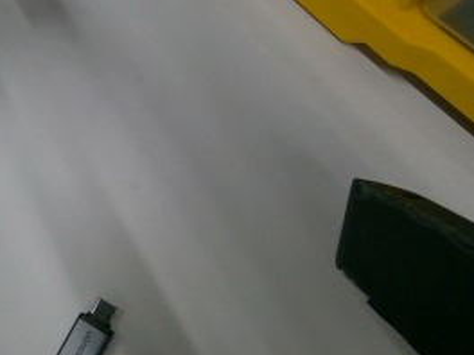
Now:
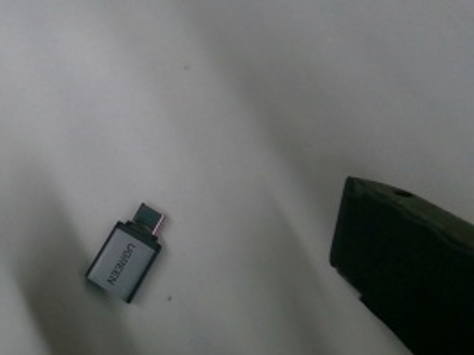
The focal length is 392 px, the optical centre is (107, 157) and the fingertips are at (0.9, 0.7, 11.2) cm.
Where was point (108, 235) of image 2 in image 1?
[73, 324]
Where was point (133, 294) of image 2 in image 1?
out of view
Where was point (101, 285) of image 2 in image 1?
out of view
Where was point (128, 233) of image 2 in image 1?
[88, 323]
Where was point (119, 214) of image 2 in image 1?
[82, 306]
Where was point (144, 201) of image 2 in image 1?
[102, 296]
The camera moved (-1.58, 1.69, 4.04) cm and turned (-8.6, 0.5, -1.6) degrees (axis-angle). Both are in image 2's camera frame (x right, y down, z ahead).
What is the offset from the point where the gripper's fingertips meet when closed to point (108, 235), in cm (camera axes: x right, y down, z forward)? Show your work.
Match in image 1: (73, 324)
Lens distortion: small
Corrected for the turn = (73, 324) rotated by (8.6, -0.5, 1.6) degrees = (68, 257)
Shift in x = 68 - 108 = -40 px
Pixels from centre = 68 - 107 = -39 px
Depth = (focal length × move right - pixels from centre × move ahead) / shift = (392 × (-1.58) - (-39) × 4.04) / (-40) = (-619.36 - (-157.56)) / (-40) = -461.8 / (-40) = 11.5 cm
Right of the camera = (x - centre x) × depth / focal length = (108 - 107) × 11.5 / 392 = 0.0 cm
Down from the camera = (y - centre y) × depth / focal length = (235 - 157) × 11.5 / 392 = 2.3 cm
From the fingertips = (right, down, depth) - fingertips = (0.0, 2.3, 11.5) - (0.9, 0.7, 11.2) = (-0.9, 1.6, 0.3) cm
Between the fingers? maybe
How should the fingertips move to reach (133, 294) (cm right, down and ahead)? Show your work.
Match in image 1: out of view, so can't triangulate
Estimated depth ≈ 10.7 cm
Right of the camera = (x - centre x) × depth / focal length = (133 - 107) × 10.7 / 392 = 0.7 cm
Down from the camera = (y - centre y) × depth / focal length = (294 - 157) × 10.7 / 392 = 3.7 cm
From the fingertips = (right, down, depth) - fingertips = (0.7, 3.7, 10.7) - (0.9, 0.7, 11.2) = (-0.2, 3.0, -0.5) cm
Between the fingers? no
